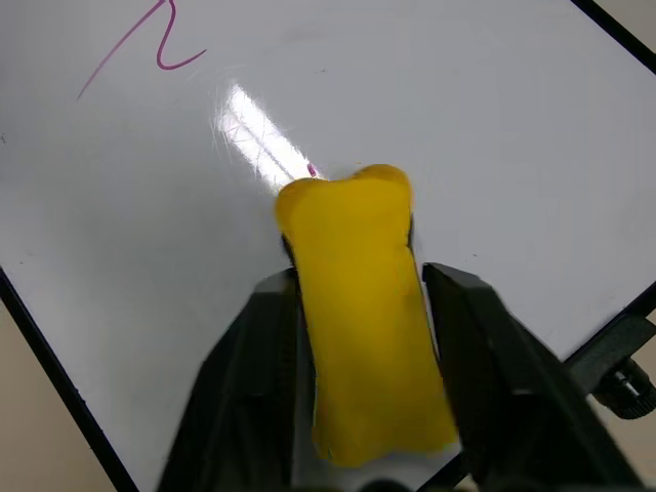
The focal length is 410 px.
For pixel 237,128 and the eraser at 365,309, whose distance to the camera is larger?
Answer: pixel 237,128
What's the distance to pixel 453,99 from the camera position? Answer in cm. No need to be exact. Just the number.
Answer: 14
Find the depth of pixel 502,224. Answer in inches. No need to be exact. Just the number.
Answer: 5
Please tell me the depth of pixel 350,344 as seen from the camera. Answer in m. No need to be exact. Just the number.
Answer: 0.10
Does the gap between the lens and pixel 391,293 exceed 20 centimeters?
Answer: nope
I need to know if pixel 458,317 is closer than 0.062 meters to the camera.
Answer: nope
